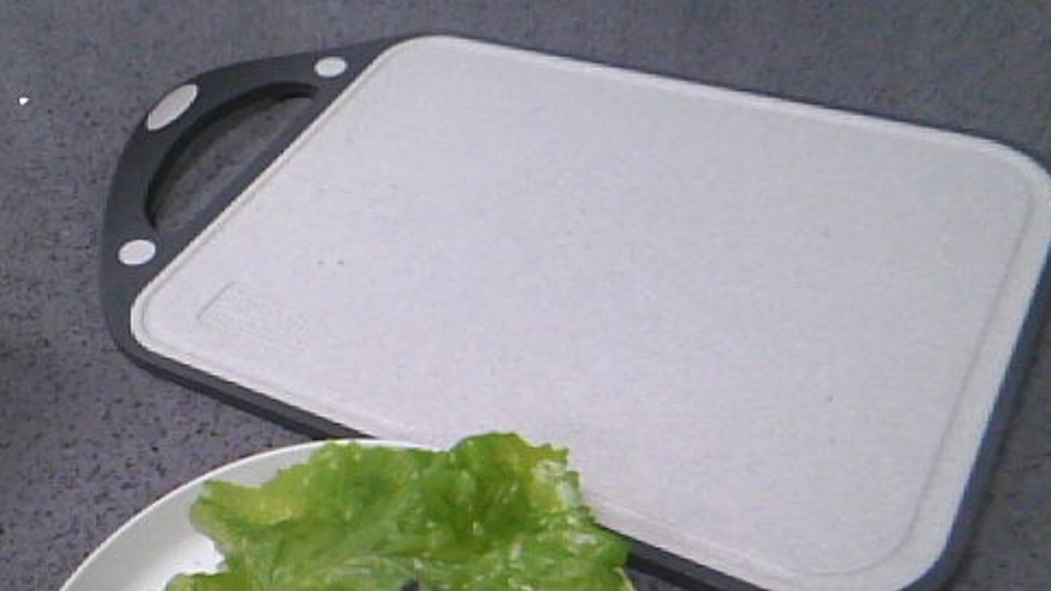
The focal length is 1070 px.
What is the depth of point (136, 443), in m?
0.392
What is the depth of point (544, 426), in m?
0.364
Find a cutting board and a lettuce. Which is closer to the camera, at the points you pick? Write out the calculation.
Cutting board: pixel (764, 306), depth ≈ 38.8 cm
Lettuce: pixel (482, 520), depth ≈ 30.4 cm
Compare the depths: 30.4 < 38.8
Closer: lettuce
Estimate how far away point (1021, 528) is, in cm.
32.4
